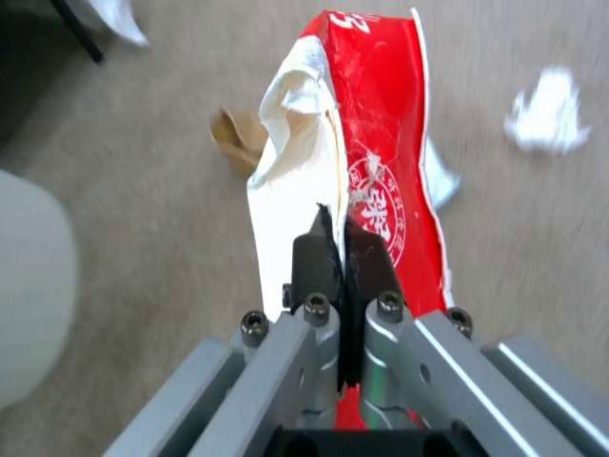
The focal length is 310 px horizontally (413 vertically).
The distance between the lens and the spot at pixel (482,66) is 50 centimeters.
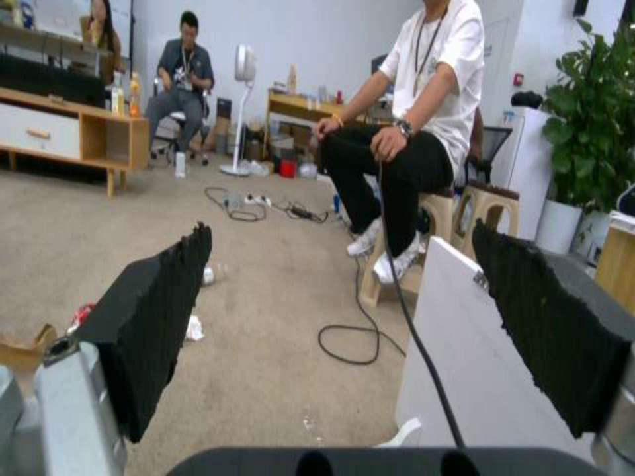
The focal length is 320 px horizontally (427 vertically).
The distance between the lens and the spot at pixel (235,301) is 128 centimeters.
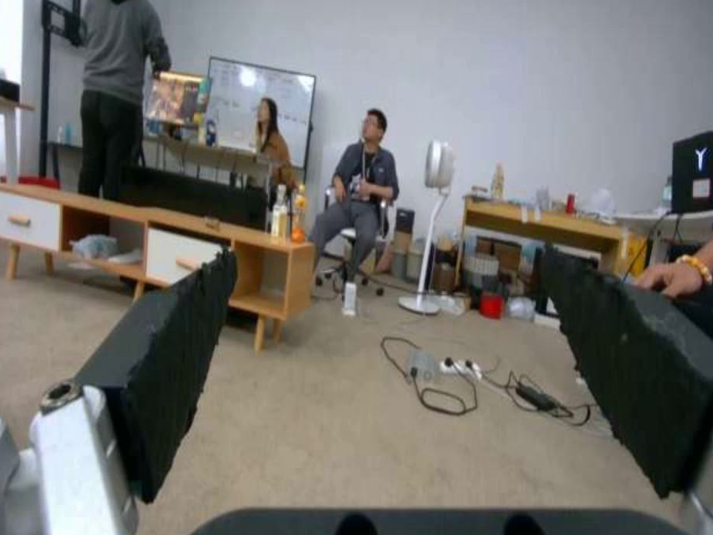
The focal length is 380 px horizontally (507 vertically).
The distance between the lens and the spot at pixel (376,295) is 315 centimeters.
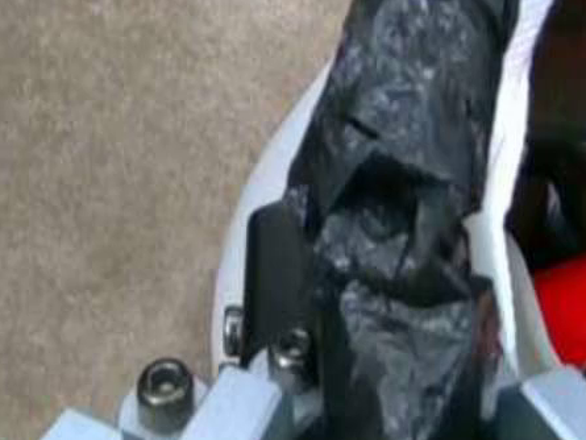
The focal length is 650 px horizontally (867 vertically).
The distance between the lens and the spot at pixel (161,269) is 41 centimeters.
